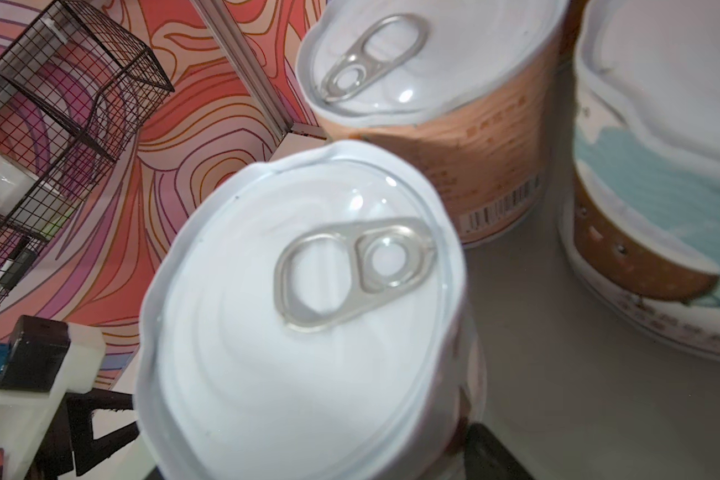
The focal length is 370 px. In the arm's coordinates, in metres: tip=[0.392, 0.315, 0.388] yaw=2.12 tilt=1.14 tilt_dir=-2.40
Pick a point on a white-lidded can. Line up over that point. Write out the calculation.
White-lidded can: pixel (245, 341)
Spot straight below the gripper: (324, 445)
Offset right in the image ≈ -0.001 m
Offset up in the image ≈ 0.011 m
Image right, in the arm's axes = (cos(yaw), sin(yaw)) = (cos(2.12), sin(2.12)) = (-0.522, 0.853)
Image up, in the arm's axes = (-sin(yaw), cos(yaw)) = (-0.853, -0.522)
Move = offset right * image right + offset up * image up = -0.001 * (-0.522, 0.853) + 0.011 * (-0.853, -0.522) = (-0.009, -0.007) m
Target = tip + move = (0.392, 0.315) + (-0.009, -0.007) = (0.383, 0.308) m
Distance to move = sqrt((-0.009)^2 + (-0.007)^2) = 0.011 m
Lined up to begin with (within 0.02 m)? 0.011 < 0.02, so yes
